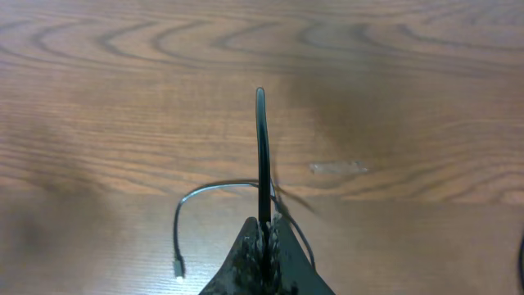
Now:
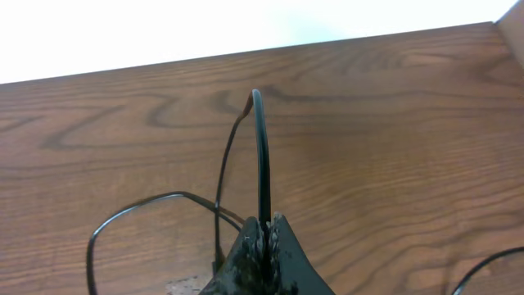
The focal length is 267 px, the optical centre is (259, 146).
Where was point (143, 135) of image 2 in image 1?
[294, 49]
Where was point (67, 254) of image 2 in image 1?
[234, 129]
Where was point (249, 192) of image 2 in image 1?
[379, 108]
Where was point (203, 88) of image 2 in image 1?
[345, 17]
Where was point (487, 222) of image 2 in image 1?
out of view
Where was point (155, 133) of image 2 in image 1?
[303, 49]
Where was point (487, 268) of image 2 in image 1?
out of view
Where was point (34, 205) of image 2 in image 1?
[208, 89]
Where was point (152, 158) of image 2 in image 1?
[301, 68]
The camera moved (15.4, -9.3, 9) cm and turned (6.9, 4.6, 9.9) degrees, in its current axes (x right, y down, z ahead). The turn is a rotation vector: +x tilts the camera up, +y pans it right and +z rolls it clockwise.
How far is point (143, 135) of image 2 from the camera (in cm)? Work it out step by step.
In image 1: (294, 49)
Lens distortion: small
With the camera's turn undone = (294, 49) rotated by (-6.9, -4.6, -9.9) degrees = (258, 82)
Disparity in x = 258 - 143 = 115 px
Pixels from centre = 258 - 259 = -1 px
Depth = (focal length * move right - pixels from centre * move ahead) / disparity = (267 * 15.4 - (-1) * 9) / 115 = (4111.8 - (-9)) / 115 = 4120.8 / 115 = 35.8 cm
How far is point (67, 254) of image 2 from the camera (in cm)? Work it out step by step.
In image 1: (234, 129)
Lens distortion: small
With the camera's turn undone = (234, 129) rotated by (-6.9, -4.6, -9.9) degrees = (212, 168)
Disparity in x = 212 - 67 = 145 px
Pixels from centre = 212 - 259 = -47 px
Depth = (focal length * move right - pixels from centre * move ahead) / disparity = (267 * 15.4 - (-47) * 9) / 145 = (4111.8 - (-423)) / 145 = 4534.8 / 145 = 31.3 cm
